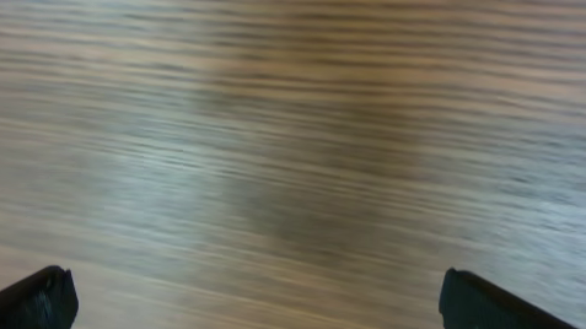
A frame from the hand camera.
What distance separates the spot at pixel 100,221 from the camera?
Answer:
147 millimetres
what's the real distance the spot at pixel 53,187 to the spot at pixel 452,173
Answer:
136 millimetres
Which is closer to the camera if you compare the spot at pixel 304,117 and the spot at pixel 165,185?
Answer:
the spot at pixel 304,117
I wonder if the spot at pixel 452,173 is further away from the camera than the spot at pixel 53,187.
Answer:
no
